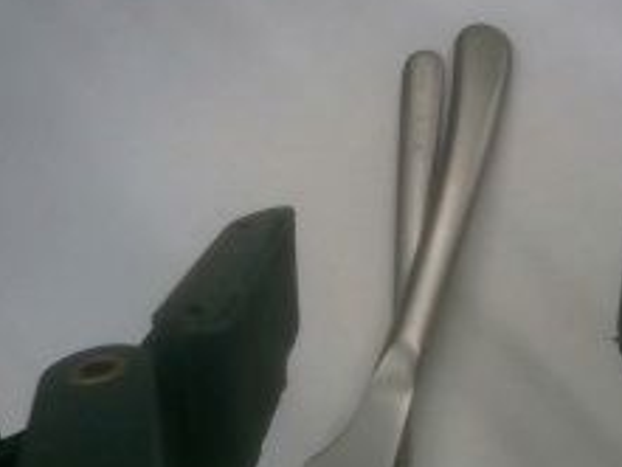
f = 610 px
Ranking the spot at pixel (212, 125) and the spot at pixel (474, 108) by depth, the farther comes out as the spot at pixel (212, 125).
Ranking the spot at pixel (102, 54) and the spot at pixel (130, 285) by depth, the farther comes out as the spot at pixel (102, 54).
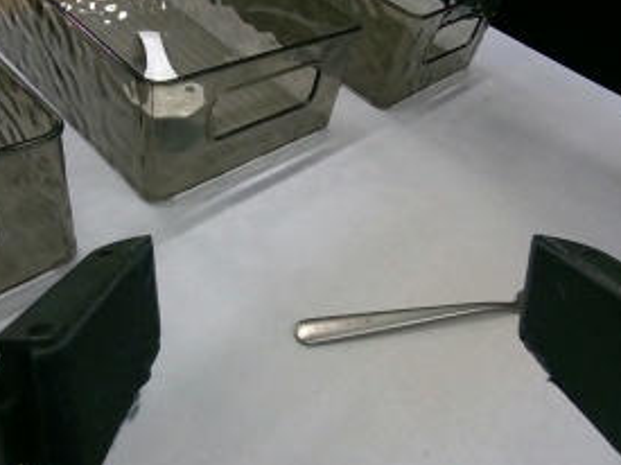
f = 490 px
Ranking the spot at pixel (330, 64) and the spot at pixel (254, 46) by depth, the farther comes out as the spot at pixel (254, 46).
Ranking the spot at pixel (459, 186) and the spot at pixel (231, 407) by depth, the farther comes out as the spot at pixel (459, 186).
